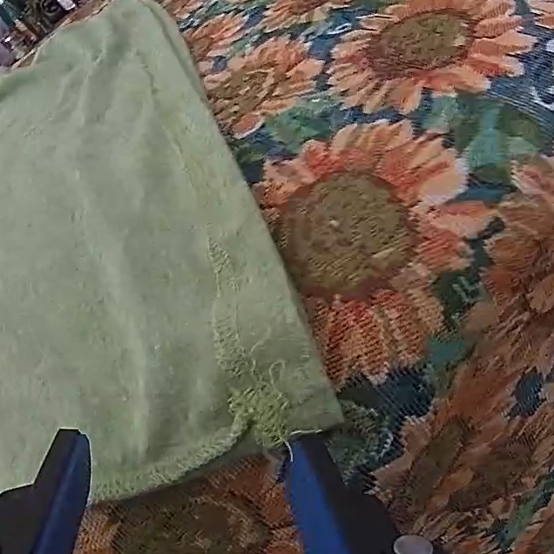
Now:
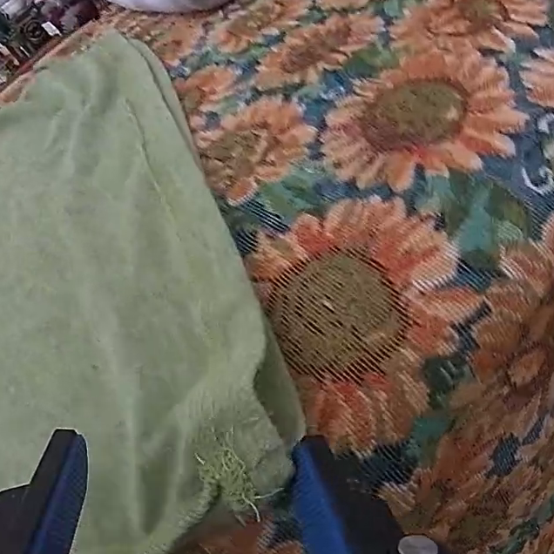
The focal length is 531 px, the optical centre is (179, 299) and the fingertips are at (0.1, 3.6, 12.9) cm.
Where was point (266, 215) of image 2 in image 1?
[272, 144]
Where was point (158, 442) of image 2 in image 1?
[164, 368]
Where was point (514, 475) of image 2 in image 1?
[538, 416]
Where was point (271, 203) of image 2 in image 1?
[277, 133]
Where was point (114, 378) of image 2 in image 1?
[119, 307]
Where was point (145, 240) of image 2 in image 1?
[153, 177]
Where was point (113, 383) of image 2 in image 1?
[118, 312]
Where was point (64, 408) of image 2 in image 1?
[70, 341]
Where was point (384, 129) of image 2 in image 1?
[391, 58]
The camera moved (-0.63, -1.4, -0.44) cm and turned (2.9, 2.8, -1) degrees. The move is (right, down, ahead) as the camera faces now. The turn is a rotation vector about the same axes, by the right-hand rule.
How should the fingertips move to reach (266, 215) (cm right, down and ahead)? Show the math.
Same point in image 1: (272, 144)
Lens distortion: too large to triangulate
Depth by eye ~ 17.9 cm
Right of the camera = (x - centre x) * depth / focal length = (266 - 179) * 17.9 / 531 = 2.9 cm
Down from the camera = (y - centre y) * depth / focal length = (215 - 299) * 17.9 / 531 = -2.8 cm
Offset = (right, down, depth) - fingertips = (2.9, -2.8, 17.9) - (0.1, 3.6, 12.9) = (2.8, -6.4, 5.0) cm
Would the fingertips close on that exact spot? no
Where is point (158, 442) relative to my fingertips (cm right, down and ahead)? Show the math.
Same point in image 1: (164, 368)
Lens distortion: too large to triangulate
Depth by eye ~ 14.1 cm
Right of the camera = (x - centre x) * depth / focal length = (158 - 179) * 14.1 / 531 = -0.6 cm
Down from the camera = (y - centre y) * depth / focal length = (442 - 299) * 14.1 / 531 = 3.8 cm
Offset = (right, down, depth) - fingertips = (-0.6, 3.8, 14.1) - (0.1, 3.6, 12.9) = (-0.7, 0.2, 1.2) cm
Would the fingertips close on that exact spot? maybe
